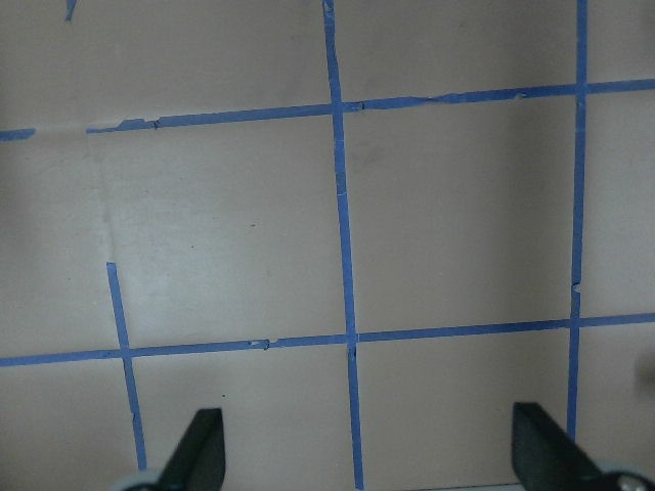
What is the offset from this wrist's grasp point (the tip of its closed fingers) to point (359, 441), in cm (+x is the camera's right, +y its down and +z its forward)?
(2.2, 16.4, 37.8)

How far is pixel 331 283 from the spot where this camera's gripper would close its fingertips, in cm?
34.4

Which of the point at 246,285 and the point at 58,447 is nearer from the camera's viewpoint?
the point at 246,285

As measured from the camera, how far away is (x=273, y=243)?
1.626 feet

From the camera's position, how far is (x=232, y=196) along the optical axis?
0.487 m

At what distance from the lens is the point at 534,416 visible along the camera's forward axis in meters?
0.133

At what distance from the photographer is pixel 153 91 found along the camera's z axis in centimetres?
46.7

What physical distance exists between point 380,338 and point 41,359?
0.374 metres

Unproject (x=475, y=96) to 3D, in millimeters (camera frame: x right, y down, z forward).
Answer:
(142, -145, 465)

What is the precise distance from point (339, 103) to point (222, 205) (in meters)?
0.156

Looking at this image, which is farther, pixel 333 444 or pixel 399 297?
pixel 333 444

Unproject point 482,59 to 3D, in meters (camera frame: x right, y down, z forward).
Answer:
(0.147, -0.179, 0.458)

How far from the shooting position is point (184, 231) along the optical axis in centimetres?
49.4

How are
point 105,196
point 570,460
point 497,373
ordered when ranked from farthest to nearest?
point 497,373
point 105,196
point 570,460

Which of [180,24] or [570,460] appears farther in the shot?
[180,24]

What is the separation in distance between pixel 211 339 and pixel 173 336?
4.1 cm

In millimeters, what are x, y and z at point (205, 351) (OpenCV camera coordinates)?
(-136, 116, 520)

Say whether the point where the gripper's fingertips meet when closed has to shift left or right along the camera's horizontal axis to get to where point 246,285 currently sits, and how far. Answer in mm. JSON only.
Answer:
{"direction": "left", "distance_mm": 100}

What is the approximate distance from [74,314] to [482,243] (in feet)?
1.446

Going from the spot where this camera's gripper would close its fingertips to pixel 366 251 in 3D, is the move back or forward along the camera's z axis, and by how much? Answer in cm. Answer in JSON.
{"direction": "forward", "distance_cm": 33.6}

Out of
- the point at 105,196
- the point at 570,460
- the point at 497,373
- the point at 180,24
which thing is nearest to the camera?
the point at 570,460

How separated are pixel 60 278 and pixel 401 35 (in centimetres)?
42.9

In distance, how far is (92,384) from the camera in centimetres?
52.8

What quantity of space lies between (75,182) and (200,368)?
235mm

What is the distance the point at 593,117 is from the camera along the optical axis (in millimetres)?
467

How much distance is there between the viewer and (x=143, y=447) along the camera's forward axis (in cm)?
54.3

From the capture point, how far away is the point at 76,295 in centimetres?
50.9
